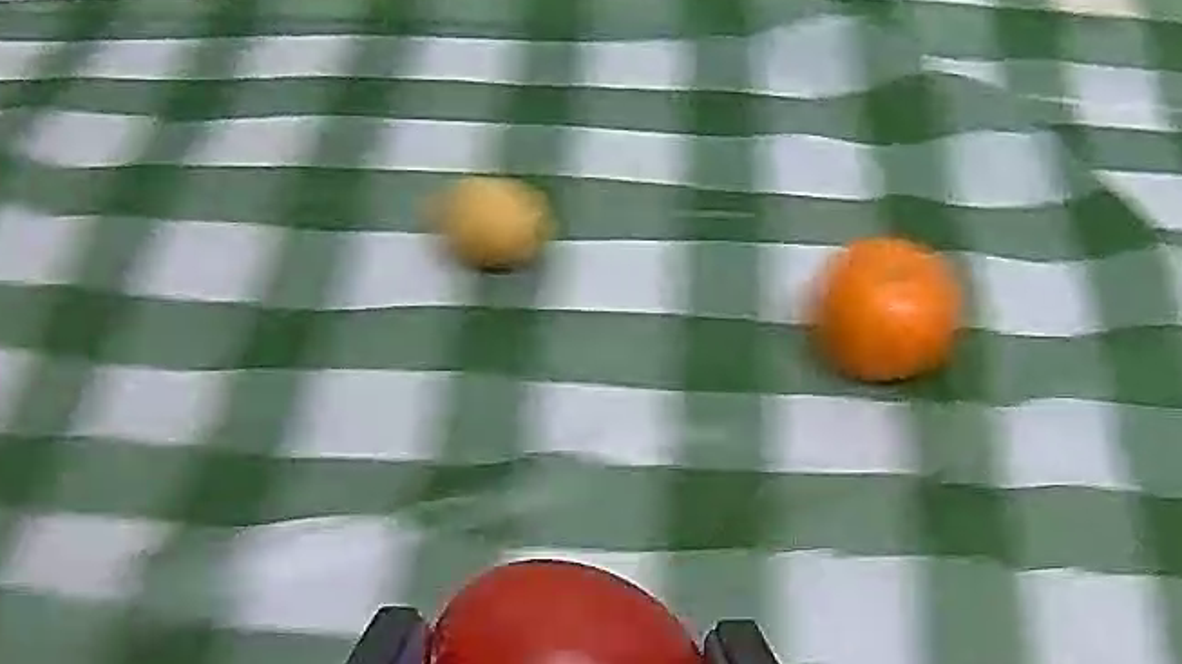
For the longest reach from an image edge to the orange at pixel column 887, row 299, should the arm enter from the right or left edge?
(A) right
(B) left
B
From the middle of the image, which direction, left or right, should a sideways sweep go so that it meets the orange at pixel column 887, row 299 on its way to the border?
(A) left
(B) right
B
